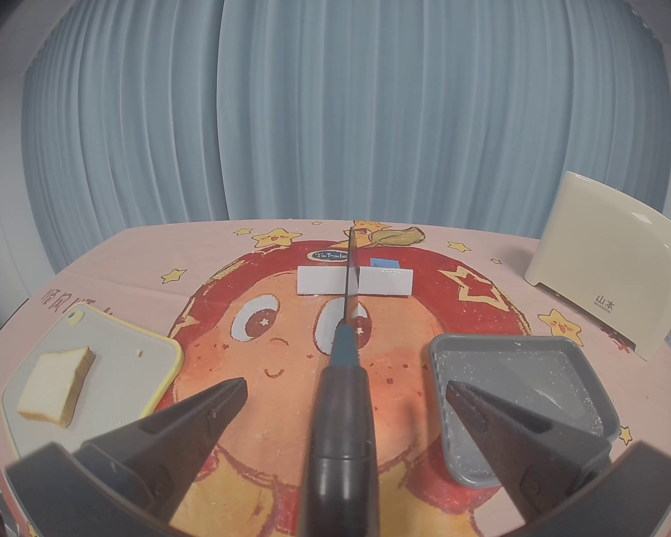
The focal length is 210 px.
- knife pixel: [342, 440]
